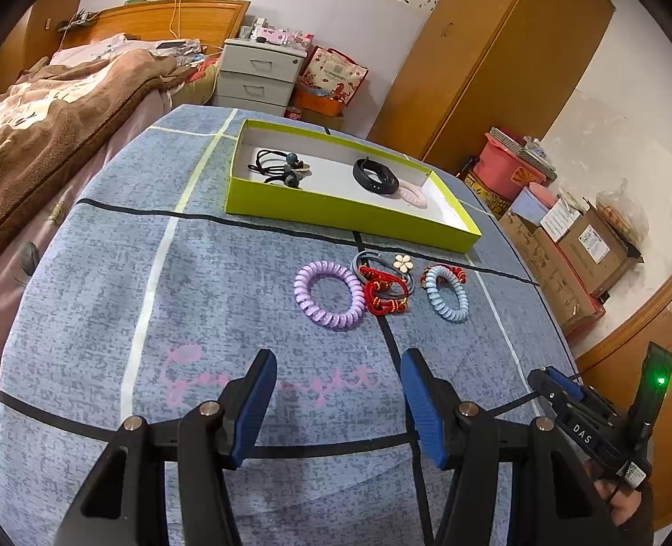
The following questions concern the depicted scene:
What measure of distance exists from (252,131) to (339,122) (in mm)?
1424

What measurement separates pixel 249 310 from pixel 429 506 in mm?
163

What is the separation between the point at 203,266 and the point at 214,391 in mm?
84

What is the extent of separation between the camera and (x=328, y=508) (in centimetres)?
9.6

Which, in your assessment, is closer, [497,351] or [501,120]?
[497,351]

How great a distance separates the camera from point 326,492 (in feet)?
0.332

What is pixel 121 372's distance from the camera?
0.101 metres

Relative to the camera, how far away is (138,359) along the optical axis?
0.362 feet

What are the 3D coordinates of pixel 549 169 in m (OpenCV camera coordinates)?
(0.960, -0.478, 0.897)

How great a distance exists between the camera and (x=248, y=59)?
93.1 cm

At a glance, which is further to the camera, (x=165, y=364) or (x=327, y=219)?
(x=327, y=219)

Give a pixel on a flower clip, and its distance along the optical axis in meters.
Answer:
[403,262], 0.225 meters

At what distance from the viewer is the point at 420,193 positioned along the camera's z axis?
356 mm

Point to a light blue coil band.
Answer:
[449,293]

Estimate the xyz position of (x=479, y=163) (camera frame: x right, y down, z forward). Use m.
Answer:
(0.645, -0.503, 1.051)

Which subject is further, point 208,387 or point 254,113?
point 254,113

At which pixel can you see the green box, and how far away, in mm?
(342, 213), 229 mm

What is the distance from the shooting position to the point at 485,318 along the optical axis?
0.246m

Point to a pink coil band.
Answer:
(413, 195)

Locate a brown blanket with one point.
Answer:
(52, 124)

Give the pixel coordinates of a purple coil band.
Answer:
(328,296)

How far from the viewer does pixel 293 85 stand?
3.571 ft

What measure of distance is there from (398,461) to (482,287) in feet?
0.725
